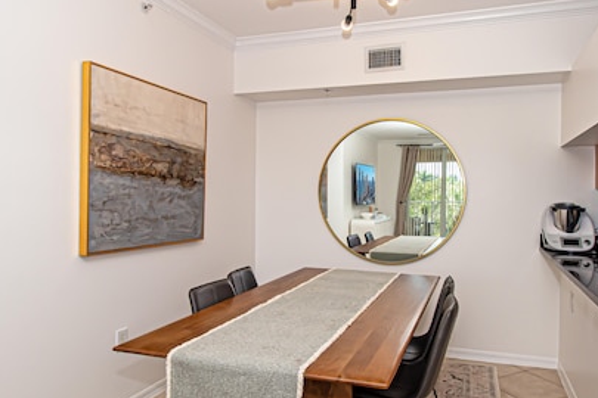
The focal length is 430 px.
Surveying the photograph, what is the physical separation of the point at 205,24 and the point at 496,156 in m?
2.49

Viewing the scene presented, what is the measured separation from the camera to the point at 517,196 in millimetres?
3254

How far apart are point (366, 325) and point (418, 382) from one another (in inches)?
12.7

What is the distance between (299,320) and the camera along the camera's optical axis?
194cm

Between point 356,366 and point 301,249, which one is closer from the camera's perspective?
point 356,366

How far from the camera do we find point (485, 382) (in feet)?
9.51

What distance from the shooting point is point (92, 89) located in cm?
244

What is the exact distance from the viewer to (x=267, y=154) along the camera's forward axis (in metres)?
4.13

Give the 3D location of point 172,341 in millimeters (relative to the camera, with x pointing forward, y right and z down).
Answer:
(1747, -491, 565)

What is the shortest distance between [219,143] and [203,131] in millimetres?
286

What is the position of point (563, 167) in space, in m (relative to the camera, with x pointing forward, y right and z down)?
(3.12, 2.04, -0.24)

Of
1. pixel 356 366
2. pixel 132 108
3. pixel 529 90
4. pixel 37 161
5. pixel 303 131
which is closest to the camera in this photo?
pixel 356 366

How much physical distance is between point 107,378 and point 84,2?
6.93 ft

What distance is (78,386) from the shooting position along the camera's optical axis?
2.44 metres

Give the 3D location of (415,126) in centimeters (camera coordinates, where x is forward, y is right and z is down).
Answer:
(357, 100, -62)

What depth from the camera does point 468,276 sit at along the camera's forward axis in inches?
134

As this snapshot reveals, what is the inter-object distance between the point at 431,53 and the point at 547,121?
1053mm

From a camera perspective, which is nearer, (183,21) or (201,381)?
(201,381)

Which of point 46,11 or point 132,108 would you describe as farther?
point 132,108

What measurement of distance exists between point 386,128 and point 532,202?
1341 mm

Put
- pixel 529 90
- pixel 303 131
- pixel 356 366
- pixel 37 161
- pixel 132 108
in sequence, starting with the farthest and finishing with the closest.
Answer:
1. pixel 303 131
2. pixel 529 90
3. pixel 132 108
4. pixel 37 161
5. pixel 356 366

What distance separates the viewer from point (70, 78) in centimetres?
238

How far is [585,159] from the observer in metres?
3.08
